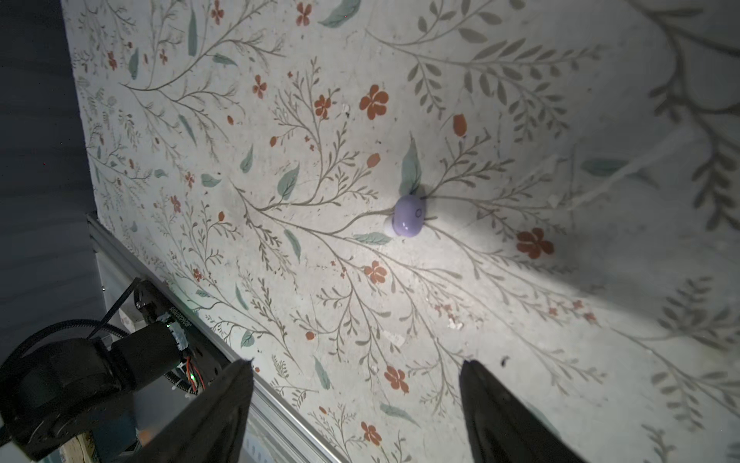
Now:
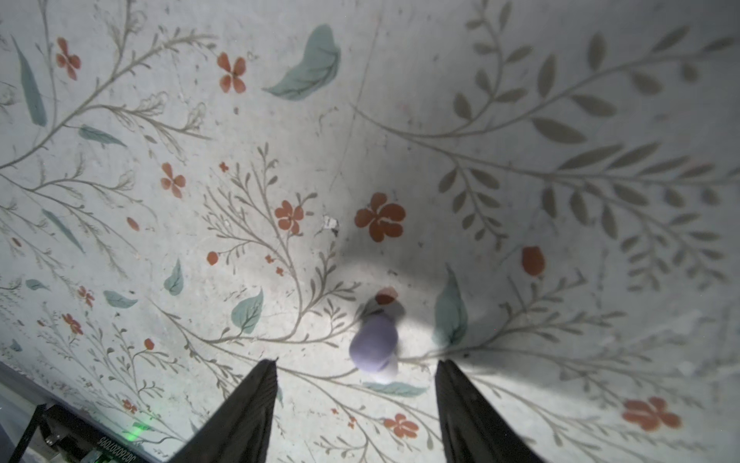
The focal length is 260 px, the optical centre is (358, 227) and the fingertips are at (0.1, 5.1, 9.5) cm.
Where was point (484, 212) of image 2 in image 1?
[432, 92]
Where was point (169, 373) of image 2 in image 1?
[229, 240]
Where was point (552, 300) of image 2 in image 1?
[471, 153]
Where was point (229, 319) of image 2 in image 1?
[276, 189]
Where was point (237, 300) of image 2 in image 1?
[283, 173]
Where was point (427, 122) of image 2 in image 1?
[403, 36]
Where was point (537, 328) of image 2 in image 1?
[462, 177]
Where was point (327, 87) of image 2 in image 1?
[352, 18]
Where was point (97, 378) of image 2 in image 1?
[181, 251]
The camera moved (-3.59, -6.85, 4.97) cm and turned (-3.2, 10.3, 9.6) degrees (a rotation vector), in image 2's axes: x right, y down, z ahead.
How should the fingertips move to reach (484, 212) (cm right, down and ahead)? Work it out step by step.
In image 1: (432, 92)
Lens distortion: small, but non-square pixels can throw off triangulation
Depth by eye ≈ 7.9 cm
Right of the camera = (x − centre x) × depth / focal length = (484 − 358) × 7.9 / 260 = 3.8 cm
Down from the camera = (y − centre y) × depth / focal length = (212 − 227) × 7.9 / 260 = -0.5 cm
Offset = (right, down, depth) − fingertips = (3.8, -0.5, 7.9) − (0.1, 5.1, 9.5) = (3.7, -5.6, -1.6) cm
If I closed now, would that point be between the fingertips? no
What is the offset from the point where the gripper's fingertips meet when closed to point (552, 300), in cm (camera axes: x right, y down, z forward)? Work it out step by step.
In image 1: (471, 153)
Lens distortion: small
Without the rotation = (471, 153) rotated by (3.2, -10.3, -9.6) degrees = (406, 128)
Disparity in y = 128 − 300 = -172 px
Pixels from centre = 128 − 227 = -99 px
Depth = (focal length × move down − pixels from centre × move ahead) / disparity = (260 × (-6.85) − (-99) × 4.97) / (-172) = (-1781 − (-492.03)) / (-172) = -1288.97 / (-172) = 7.5 cm
Right of the camera = (x − centre x) × depth / focal length = (552 − 358) × 7.5 / 260 = 5.6 cm
Down from the camera = (y − centre y) × depth / focal length = (300 − 227) × 7.5 / 260 = 2.1 cm
Offset = (right, down, depth) − fingertips = (5.6, 2.1, 7.5) − (0.1, 5.1, 9.5) = (5.5, -3.0, -2.0) cm
If I closed now, would that point be between the fingertips? no
